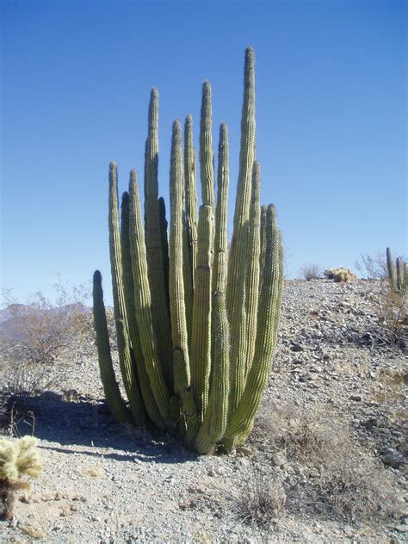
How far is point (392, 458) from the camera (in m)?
7.56
